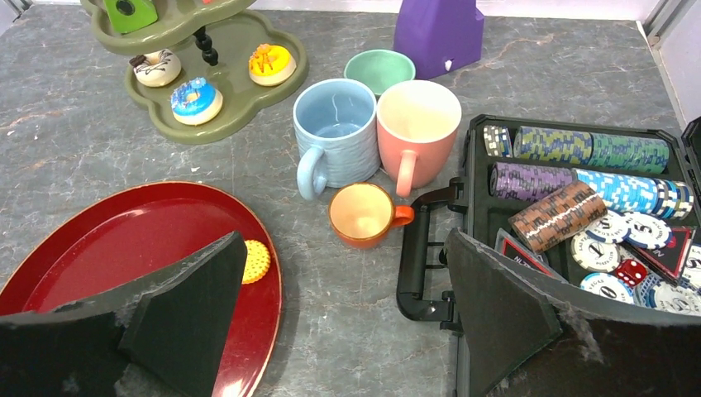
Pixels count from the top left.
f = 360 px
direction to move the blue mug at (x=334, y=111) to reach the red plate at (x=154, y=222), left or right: left
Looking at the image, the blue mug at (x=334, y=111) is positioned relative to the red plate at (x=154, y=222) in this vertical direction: up.
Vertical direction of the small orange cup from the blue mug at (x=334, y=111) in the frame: down
